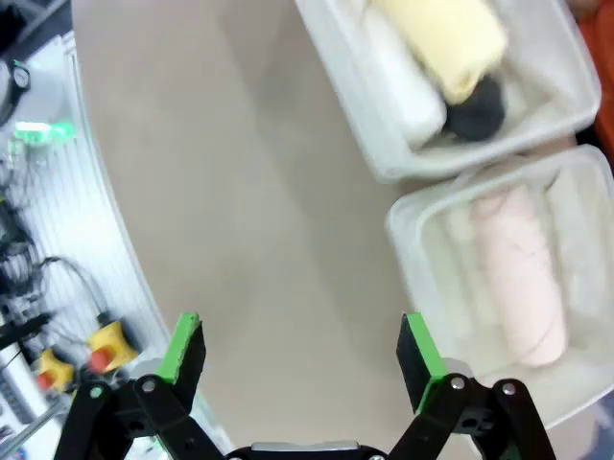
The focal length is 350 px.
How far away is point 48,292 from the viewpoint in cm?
60.9

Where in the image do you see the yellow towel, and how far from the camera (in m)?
(451,39), 0.230 m

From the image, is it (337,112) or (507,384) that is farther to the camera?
(337,112)

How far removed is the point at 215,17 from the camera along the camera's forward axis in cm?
36.2

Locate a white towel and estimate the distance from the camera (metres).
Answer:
(403, 80), 0.279 metres

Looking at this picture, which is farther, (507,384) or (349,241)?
(349,241)

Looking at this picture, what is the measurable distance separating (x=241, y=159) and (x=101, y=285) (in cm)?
42.7

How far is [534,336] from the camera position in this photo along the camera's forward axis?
32.3 centimetres

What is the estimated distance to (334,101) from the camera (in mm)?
369

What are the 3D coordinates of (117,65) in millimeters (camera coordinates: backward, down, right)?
(-380, -230, -255)

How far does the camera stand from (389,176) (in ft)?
1.225

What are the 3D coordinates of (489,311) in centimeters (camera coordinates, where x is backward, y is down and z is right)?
(-38.4, 9.2, 22.4)

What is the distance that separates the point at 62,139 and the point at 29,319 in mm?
428

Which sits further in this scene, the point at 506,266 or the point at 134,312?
the point at 134,312

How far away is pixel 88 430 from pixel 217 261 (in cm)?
34.3

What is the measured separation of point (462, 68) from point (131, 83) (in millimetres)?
386

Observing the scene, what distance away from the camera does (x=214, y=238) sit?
40.5 cm

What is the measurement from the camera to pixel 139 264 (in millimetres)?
421

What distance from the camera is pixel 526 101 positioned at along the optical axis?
32.8 centimetres

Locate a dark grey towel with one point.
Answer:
(475,109)
